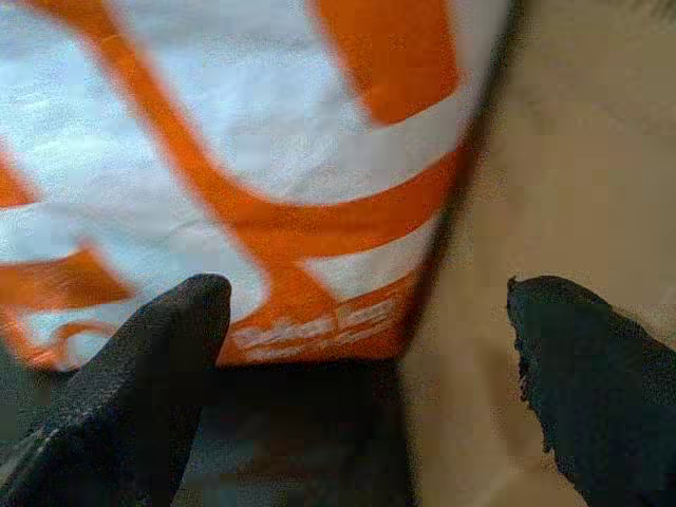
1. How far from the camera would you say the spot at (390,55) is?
15.9 cm
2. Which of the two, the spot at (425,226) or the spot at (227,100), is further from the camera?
The spot at (425,226)
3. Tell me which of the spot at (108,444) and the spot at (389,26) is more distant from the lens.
The spot at (389,26)
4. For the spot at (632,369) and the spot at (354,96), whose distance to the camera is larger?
The spot at (354,96)
